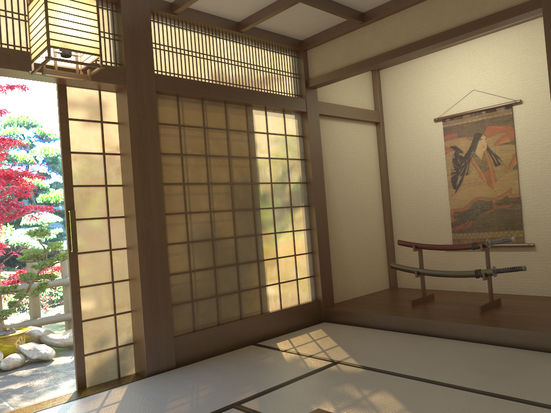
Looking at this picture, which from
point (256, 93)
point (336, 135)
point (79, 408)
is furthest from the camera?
point (336, 135)

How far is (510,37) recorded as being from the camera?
492 centimetres

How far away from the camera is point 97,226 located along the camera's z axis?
3.64 m

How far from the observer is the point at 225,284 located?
169 inches

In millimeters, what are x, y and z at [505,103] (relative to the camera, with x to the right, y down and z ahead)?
(2383, -1067, 4943)

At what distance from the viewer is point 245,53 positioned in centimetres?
466

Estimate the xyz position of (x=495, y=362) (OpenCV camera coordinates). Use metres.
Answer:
(1.53, 1.08, 3.32)

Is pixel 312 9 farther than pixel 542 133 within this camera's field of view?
No

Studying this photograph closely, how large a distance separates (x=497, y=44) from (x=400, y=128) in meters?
1.40

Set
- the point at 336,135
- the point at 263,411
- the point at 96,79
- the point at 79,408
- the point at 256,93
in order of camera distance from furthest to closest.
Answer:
the point at 336,135 → the point at 256,93 → the point at 96,79 → the point at 79,408 → the point at 263,411

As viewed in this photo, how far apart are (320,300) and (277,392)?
2.05m

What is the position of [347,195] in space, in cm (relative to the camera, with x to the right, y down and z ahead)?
(84, -13, 556)

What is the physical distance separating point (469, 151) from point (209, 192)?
2950 mm

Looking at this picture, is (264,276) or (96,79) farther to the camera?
(264,276)

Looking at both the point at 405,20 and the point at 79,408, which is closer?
the point at 79,408

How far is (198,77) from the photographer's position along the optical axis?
4.24 metres

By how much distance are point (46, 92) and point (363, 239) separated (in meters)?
7.11

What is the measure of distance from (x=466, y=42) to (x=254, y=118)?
2.56 metres

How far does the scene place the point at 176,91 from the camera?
3.98m

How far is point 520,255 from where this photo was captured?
16.2 feet

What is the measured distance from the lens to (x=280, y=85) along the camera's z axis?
4949 mm

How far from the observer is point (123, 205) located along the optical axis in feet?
12.4

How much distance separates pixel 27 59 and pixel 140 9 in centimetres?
103
